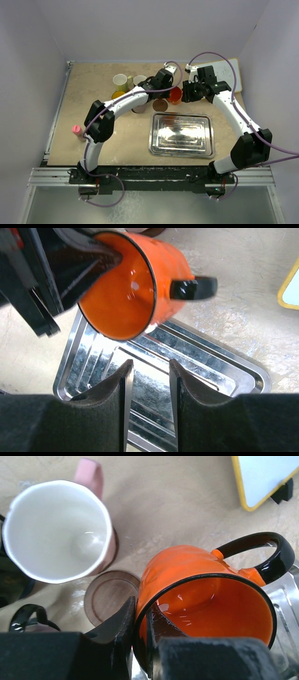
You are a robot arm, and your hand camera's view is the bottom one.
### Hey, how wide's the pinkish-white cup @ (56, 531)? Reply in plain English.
Probably around 8.4 cm.

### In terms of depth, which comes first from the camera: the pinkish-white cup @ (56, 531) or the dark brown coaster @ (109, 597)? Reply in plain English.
Should be the pinkish-white cup.

